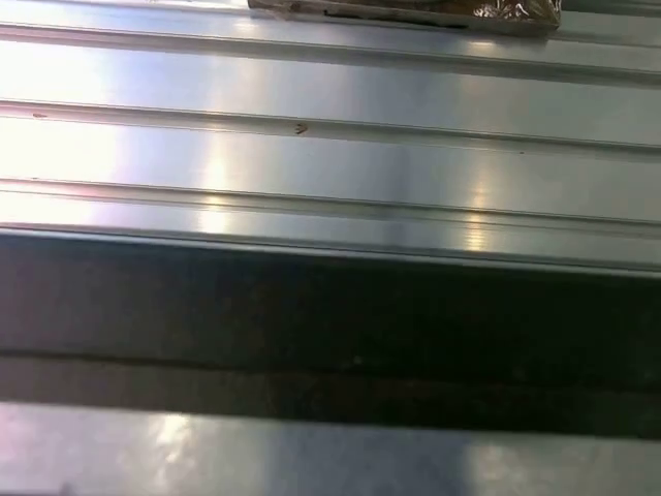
Question: distance camera point (120,191)
Tell me briefly.
Answer: The camera is 199mm from point (120,191).

Question: Looking at this photo, what's the depth of point (323,255)? Tell me briefly.
Answer: I'd say 196mm.

Question: Depth to point (320,66), please. Tell me briefly.
Answer: The depth is 213mm.

Question: Let me know the depth of point (632,118). Tell me briefly.
Answer: Its depth is about 214mm.

